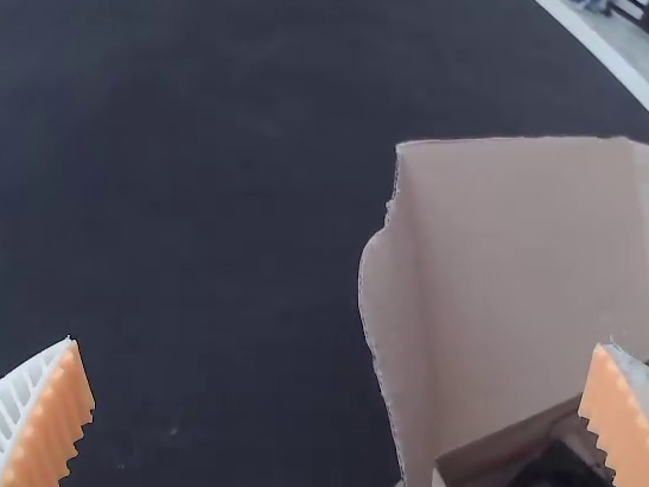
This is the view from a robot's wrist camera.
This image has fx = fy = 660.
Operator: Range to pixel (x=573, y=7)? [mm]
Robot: about 3802 millimeters
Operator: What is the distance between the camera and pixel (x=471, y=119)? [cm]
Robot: about 62.9 centimeters
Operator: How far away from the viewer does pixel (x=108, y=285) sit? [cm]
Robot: about 37.9 centimeters
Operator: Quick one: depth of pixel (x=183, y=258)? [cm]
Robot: about 41.0 centimeters
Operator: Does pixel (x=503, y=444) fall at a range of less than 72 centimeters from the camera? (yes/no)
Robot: yes
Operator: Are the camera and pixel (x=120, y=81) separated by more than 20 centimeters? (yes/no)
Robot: yes
